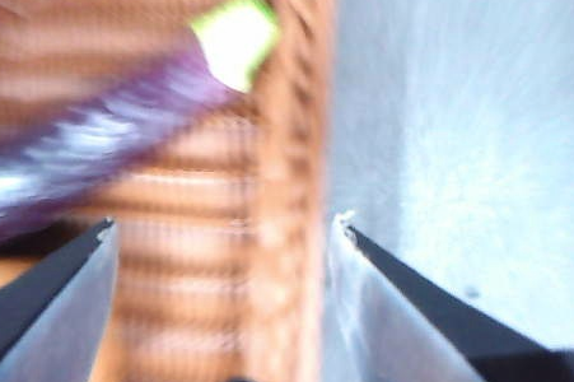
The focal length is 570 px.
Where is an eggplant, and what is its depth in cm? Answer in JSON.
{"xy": [73, 150], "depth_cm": 21.2}
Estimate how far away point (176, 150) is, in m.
0.238
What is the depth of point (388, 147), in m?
0.221
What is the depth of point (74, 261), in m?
0.105
